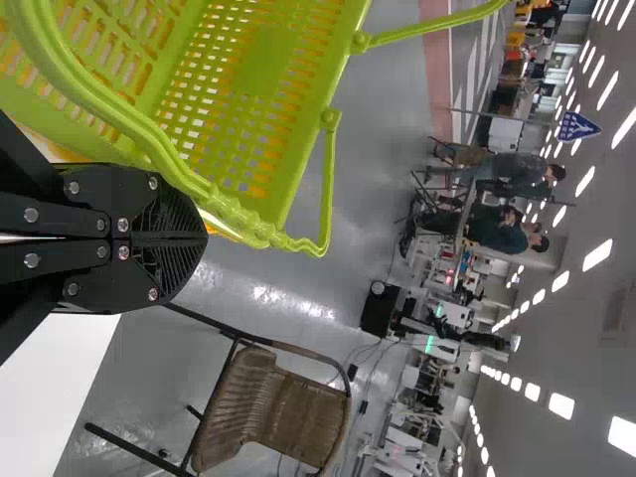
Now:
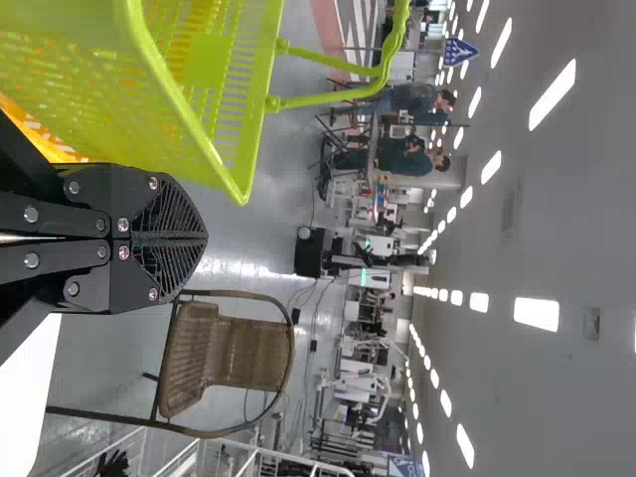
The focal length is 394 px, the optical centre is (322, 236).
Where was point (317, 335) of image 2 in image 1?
[369, 396]
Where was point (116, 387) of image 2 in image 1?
[158, 415]
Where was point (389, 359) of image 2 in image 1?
[441, 439]
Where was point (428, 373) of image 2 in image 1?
[484, 468]
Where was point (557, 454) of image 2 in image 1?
out of view
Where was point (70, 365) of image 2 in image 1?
[119, 384]
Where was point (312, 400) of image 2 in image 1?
[350, 466]
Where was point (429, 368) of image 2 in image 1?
[486, 463]
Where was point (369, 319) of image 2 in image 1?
[427, 389]
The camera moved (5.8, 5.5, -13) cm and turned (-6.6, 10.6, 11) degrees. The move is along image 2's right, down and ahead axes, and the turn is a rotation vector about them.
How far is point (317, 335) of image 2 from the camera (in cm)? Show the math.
Same point in image 1: (369, 396)
Lens distortion: small
Without the rotation = (369, 396) rotated by (6.6, -10.6, -11) degrees = (320, 340)
Disparity in y = 340 - 335 = 5 px, too small to triangulate
Estimated depth: about 651.2 cm
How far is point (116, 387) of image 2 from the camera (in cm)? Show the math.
Same point in image 1: (158, 415)
Lens distortion: small
Without the rotation = (158, 415) rotated by (6.6, -10.6, -11) degrees = (112, 412)
Disparity in y = 412 - 387 = 25 px
Pixels from centre = 412 - 236 = 176 px
Depth = (focal length * move down - pixels from centre * move ahead) / disparity = (394 * 5.5 - 176 * (-13)) / 25 = (2167 - (-2288)) / 25 = 4455 / 25 = 178.2 cm
